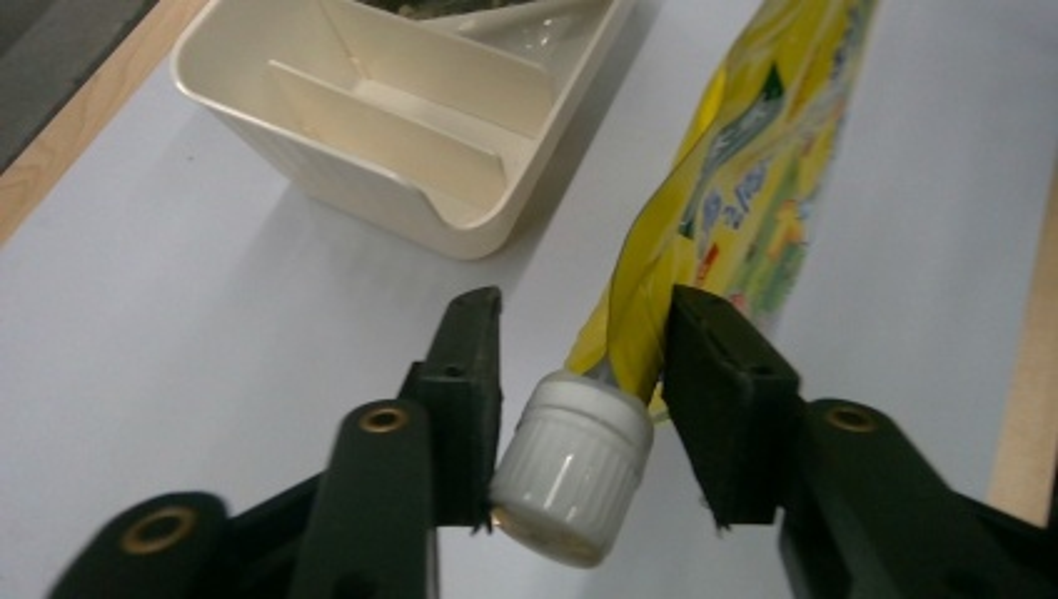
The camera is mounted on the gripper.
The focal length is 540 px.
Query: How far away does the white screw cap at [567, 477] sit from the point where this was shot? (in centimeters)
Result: 7.8 cm
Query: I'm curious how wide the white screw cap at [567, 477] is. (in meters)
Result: 0.019 m
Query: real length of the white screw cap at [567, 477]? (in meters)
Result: 0.028 m
